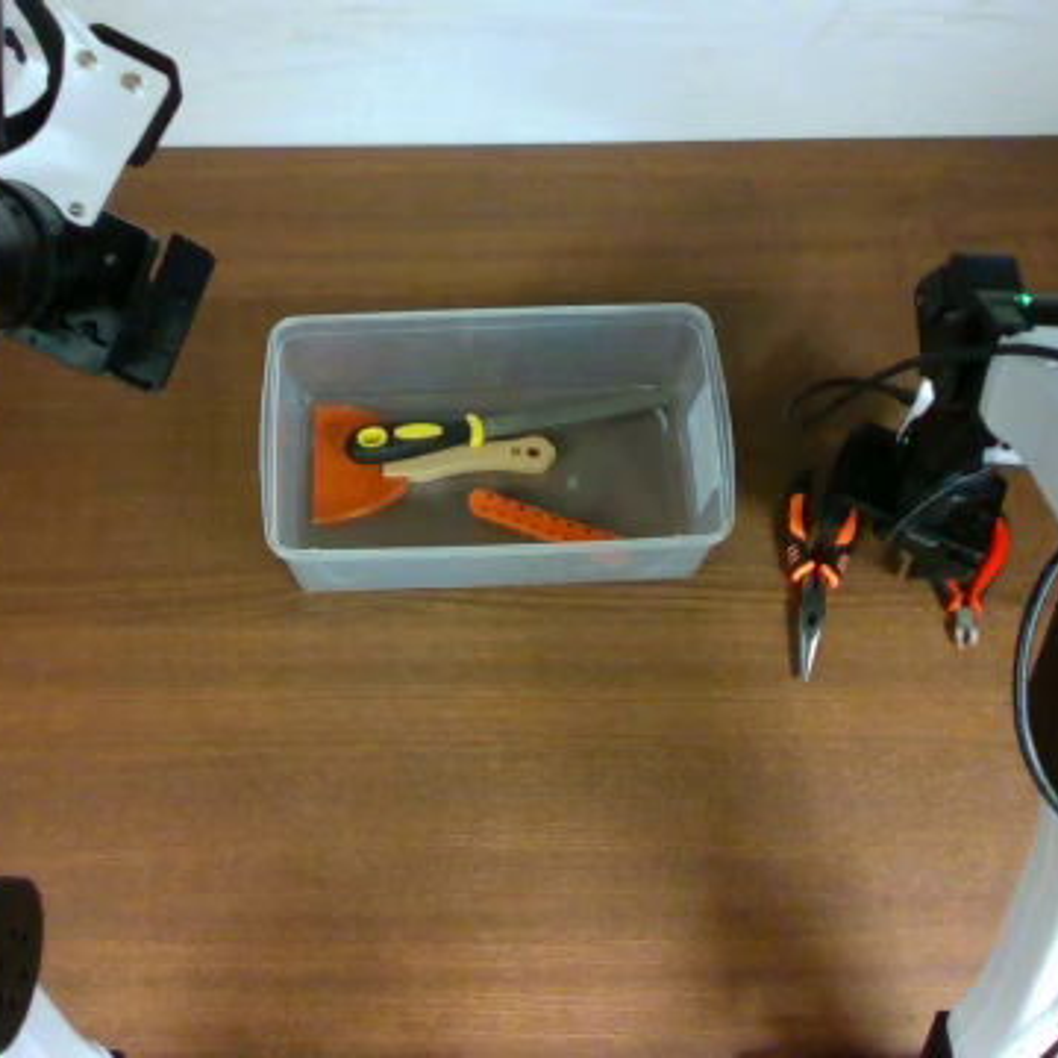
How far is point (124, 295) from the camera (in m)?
0.551
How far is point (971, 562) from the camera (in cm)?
86.2
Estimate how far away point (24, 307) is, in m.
0.511
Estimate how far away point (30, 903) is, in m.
0.497
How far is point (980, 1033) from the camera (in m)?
0.669
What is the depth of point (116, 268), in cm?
54.9
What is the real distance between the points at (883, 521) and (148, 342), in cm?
50.8
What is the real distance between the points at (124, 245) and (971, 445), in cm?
49.3
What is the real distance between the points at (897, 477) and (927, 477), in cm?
2.8
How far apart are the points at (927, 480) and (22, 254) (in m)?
0.559
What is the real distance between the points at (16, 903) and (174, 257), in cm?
26.9
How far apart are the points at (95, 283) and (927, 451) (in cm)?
50.5
